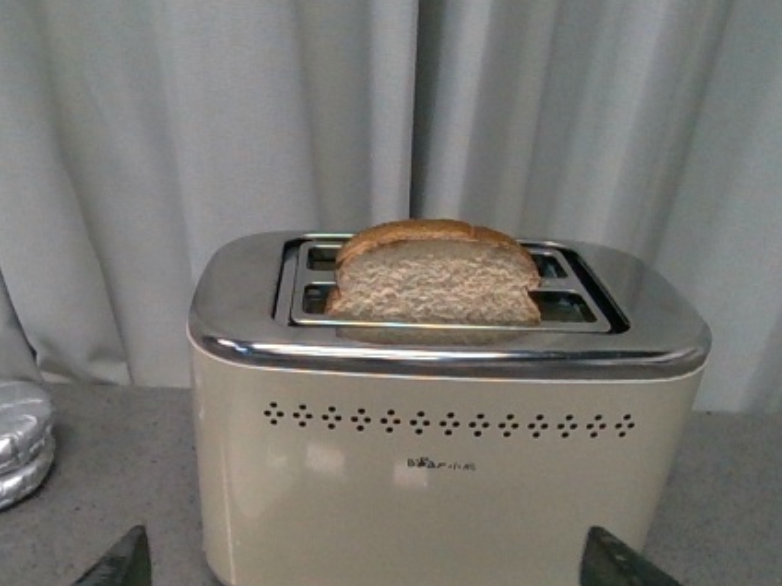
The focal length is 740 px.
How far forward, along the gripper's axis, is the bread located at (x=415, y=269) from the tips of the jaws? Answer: 25.4 centimeters
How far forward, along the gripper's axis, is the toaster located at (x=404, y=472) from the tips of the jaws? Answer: 20.8 centimeters
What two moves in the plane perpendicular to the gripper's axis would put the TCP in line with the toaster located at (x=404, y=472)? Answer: right by 4.5 centimeters / down by 14.5 centimeters
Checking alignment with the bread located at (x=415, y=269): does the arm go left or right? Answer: right
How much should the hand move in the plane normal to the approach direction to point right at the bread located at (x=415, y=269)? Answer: right by 5.0 centimeters / down by 6.0 centimeters
